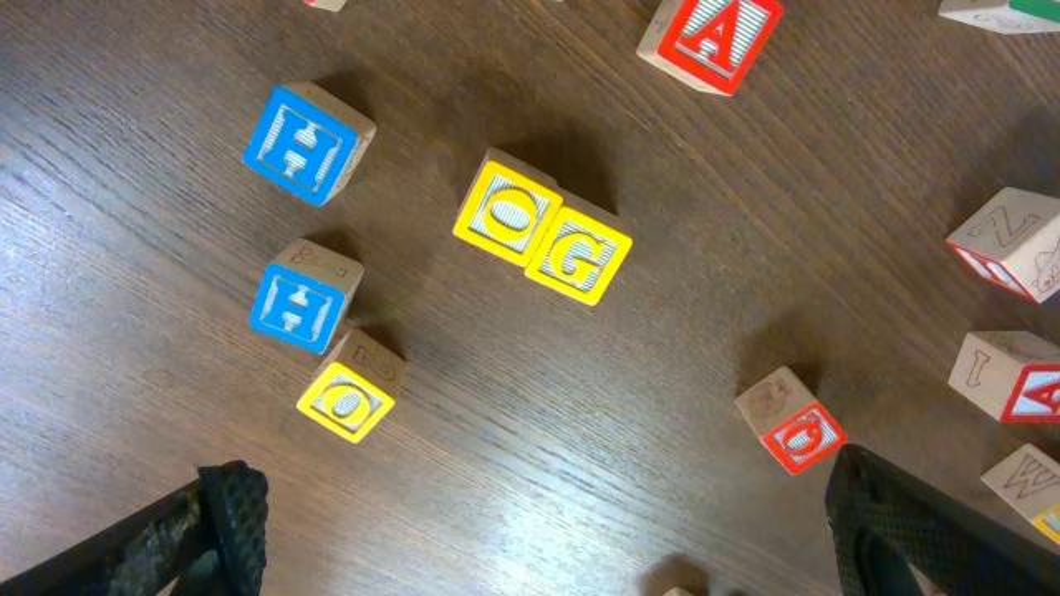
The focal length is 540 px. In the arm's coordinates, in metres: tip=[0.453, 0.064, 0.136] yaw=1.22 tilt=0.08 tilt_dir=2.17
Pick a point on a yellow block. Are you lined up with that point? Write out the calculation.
Yellow block: at (583, 250)
Spot straight below the gripper: (514, 270)
Gap right in the picture ≈ 0.026 m
Gap up in the picture ≈ 0.007 m
Picture right, in the arm's axes = (cos(yaw), sin(yaw)) = (cos(1.22), sin(1.22)) = (0.344, 0.939)
Picture up, in the arm's axes = (-sin(yaw), cos(yaw)) = (-0.939, 0.344)
Move = gap right × picture right + gap up × picture up = 0.026 × (0.344, 0.939) + 0.007 × (-0.939, 0.344) = (0.002, 0.027) m
Goal = tip + move = (0.453, 0.064) + (0.002, 0.027) = (0.455, 0.091) m
Distance to move = √(0.002² + 0.027²) = 0.027 m
Lined up (within 0.02 m)? 0.027 ≥ 0.02, so no
